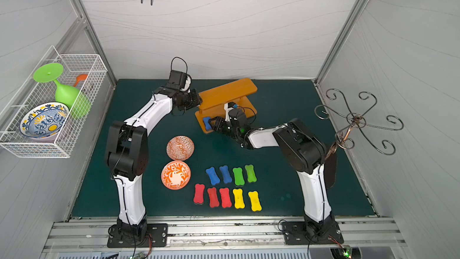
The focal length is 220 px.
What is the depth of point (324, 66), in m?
1.17
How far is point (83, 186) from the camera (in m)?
0.87
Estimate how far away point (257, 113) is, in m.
1.09
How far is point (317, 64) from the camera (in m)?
1.19
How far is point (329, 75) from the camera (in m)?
1.21
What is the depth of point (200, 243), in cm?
74.1
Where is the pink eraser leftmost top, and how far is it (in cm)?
(199, 198), 82.2 cm
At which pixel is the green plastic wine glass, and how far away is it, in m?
(71, 98), 0.642 m
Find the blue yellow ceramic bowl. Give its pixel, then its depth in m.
(45, 121), 0.639 m
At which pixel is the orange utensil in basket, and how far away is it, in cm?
(79, 78), 78.8 cm
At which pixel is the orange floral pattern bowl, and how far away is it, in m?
(176, 175), 0.879 m
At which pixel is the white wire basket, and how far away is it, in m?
(46, 119), 0.640 m
